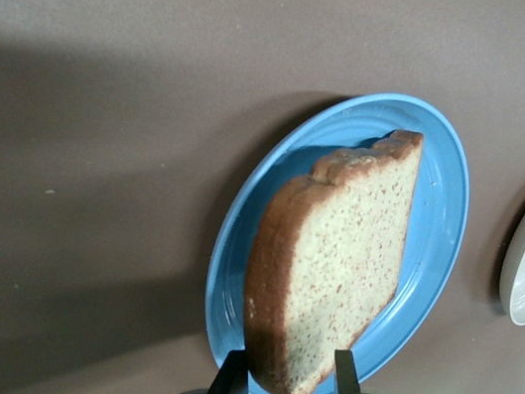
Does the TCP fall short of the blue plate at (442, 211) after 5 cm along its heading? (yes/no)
yes
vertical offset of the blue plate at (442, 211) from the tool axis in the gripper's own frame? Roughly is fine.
6 cm up
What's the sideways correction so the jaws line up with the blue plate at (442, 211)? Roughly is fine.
10 cm right
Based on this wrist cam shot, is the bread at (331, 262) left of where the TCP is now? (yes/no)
no
